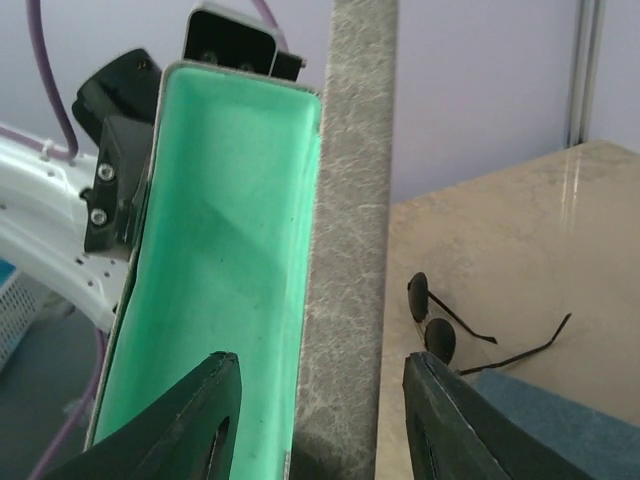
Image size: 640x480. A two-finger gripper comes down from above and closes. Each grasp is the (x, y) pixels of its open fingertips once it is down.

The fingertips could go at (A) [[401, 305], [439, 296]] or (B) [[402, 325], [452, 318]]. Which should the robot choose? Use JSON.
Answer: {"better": "A", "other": "slips"}

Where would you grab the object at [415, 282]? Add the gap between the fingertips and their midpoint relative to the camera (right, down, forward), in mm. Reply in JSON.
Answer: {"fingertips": [[401, 302], [437, 298]], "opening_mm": 46, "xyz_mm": [126, 80, 498]}

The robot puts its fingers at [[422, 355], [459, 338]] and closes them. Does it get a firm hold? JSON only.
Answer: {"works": true}

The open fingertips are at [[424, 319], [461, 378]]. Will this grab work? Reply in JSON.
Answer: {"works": true}

